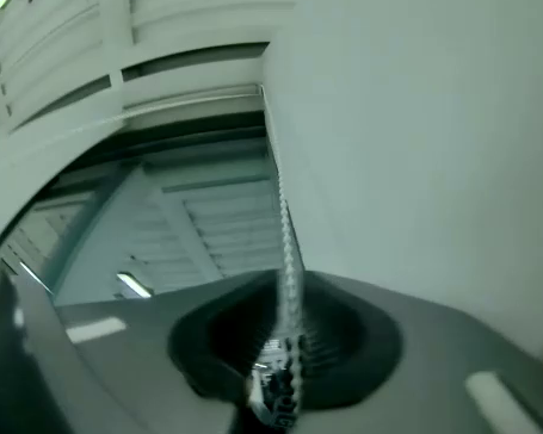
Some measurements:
Input: Report the depth value at the surface at <226, 247>. Answer in millimetres. Roughly is fine. Tell me briefly.
Output: It's 2113 mm away.
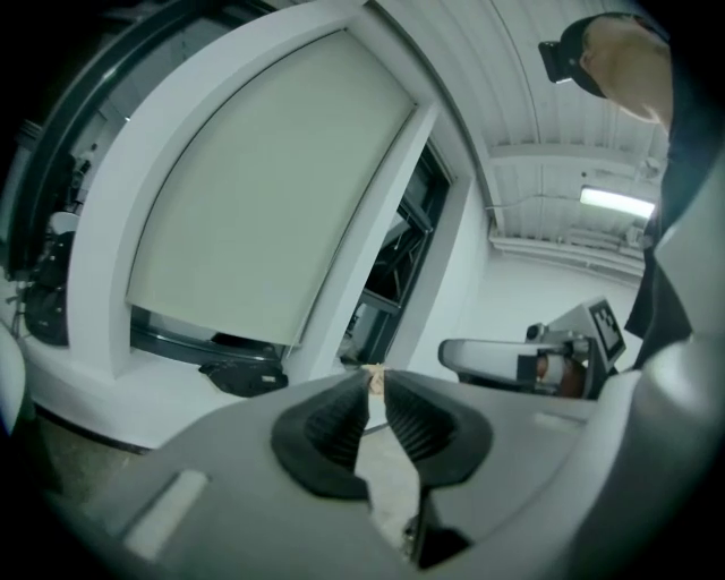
Input: Report the depth value at the surface at <416, 282>. Answer in millimetres. Roughly is fine. Tell me briefly.
Output: It's 1397 mm away.
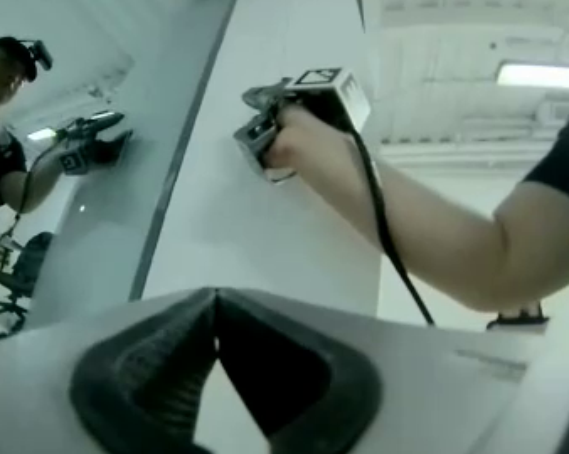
Input: Report the depth value at the surface at <265, 190>. Answer in millimetres. Roughly is fine. Tell me briefly.
Output: It's 388 mm away.
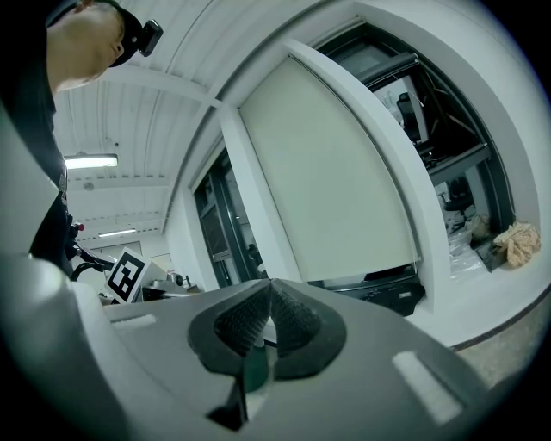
Input: Report the depth value at the surface at <383, 283>. Answer in millimetres. Roughly is fine. Tell me briefly.
Output: It's 717 mm away.
